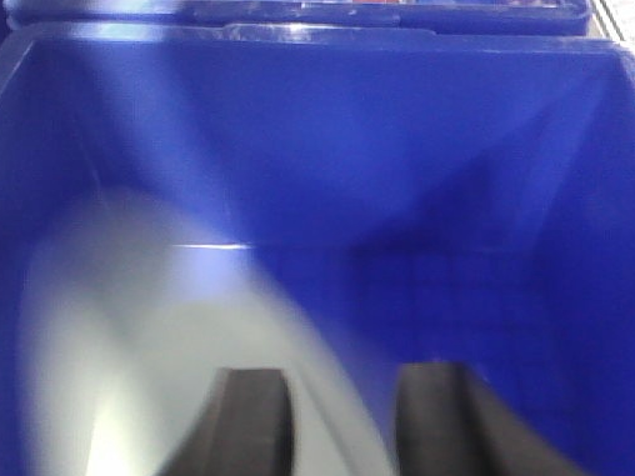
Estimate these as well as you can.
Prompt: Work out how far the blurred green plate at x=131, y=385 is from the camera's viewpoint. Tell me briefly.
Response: 26.4 cm or so.

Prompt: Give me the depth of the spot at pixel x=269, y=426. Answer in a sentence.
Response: The camera is 9.2 cm from the spot at pixel x=269, y=426.

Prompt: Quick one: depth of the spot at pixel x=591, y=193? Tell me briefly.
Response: Roughly 35.9 cm from the viewpoint.

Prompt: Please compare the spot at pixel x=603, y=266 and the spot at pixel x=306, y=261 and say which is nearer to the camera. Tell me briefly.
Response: The spot at pixel x=603, y=266.

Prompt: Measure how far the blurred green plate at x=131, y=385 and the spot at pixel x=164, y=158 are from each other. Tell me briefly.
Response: Straight line: 17.2 cm.

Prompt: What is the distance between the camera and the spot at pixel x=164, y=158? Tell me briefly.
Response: 39.4 cm from the camera.

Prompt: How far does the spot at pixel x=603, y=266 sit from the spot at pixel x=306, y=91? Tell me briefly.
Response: Around 19.4 cm.

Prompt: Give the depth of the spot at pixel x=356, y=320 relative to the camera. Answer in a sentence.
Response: Its depth is about 41.8 cm.

